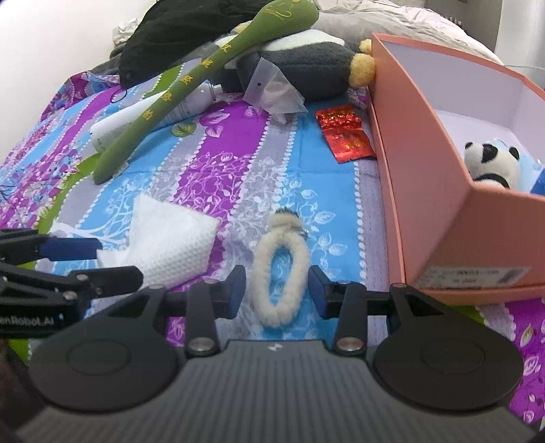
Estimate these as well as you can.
Operator: What's the length of the vector from the spot at pixel <363, 161> to the spot at pixel <464, 233>?
A. 29 centimetres
B. 19 centimetres
C. 46 centimetres
D. 12 centimetres
Robot: B
Operator: How far does the spot at pixel <438, 152> lie from the point of view of this shot?
A. 15 centimetres
B. 11 centimetres
C. 30 centimetres
D. 21 centimetres
Robot: B
Operator: distance from camera to the spot at pixel <464, 233>?
A. 35 centimetres
B. 5 centimetres
C. 18 centimetres
D. 9 centimetres
Robot: D
Operator: Can you see whether the spot at pixel <336, 151> or the spot at pixel <106, 63> is farther from the camera?
A. the spot at pixel <106, 63>
B. the spot at pixel <336, 151>
Robot: A
Operator: camera to the spot at pixel <300, 198> distance pls
A. 6 centimetres
B. 24 centimetres
C. 12 centimetres
Robot: B
Operator: How far is the spot at pixel <336, 151> from the spot at pixel <404, 195>?
A. 22 centimetres
B. 8 centimetres
C. 5 centimetres
D. 13 centimetres
Robot: D
Operator: how far away is the spot at pixel <363, 161> from the camera in this shot
A. 27 centimetres
B. 17 centimetres
Robot: A
Operator: Give the depth of the spot at pixel <404, 195> relative to the camera.
A. 32 centimetres
B. 16 centimetres
Robot: B
